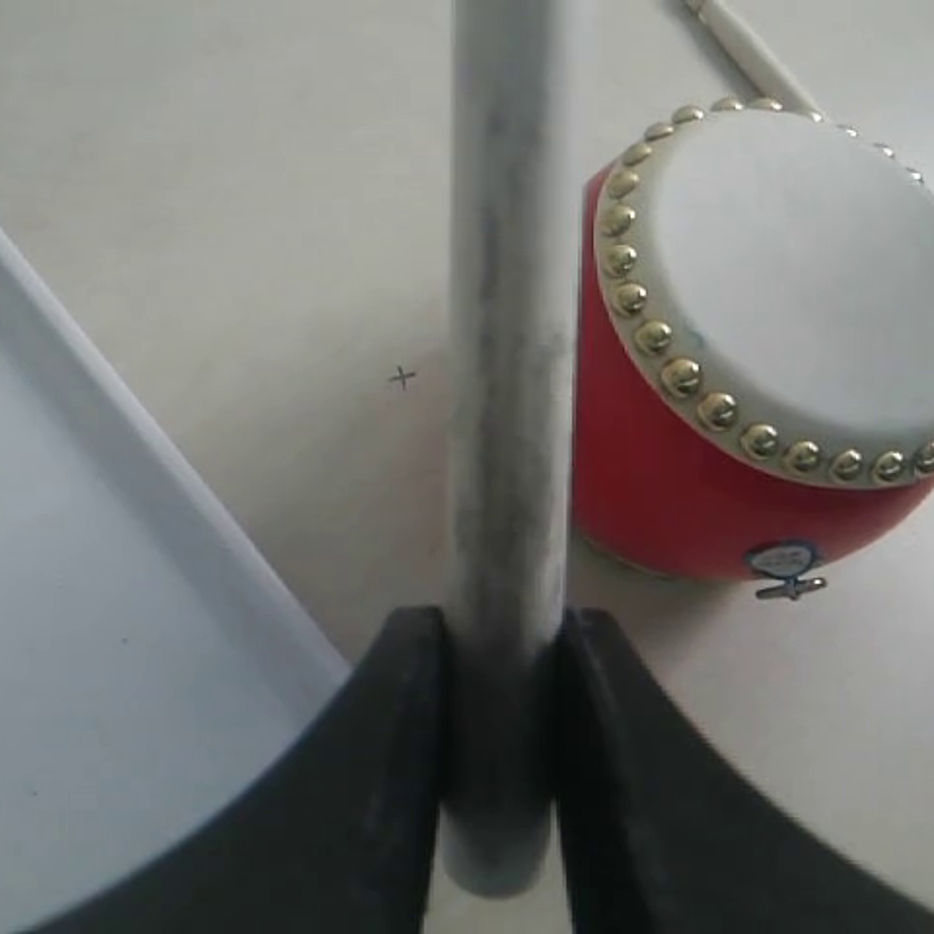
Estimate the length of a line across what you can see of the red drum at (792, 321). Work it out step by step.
True span ≈ 14.0 cm
Edge pixels: (780, 593), (802, 115)
Span in pixels = √((802 − 780)² + (593 − 115)²) = 479 px
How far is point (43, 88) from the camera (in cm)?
34.0
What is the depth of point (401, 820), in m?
0.074
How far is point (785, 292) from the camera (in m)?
0.249
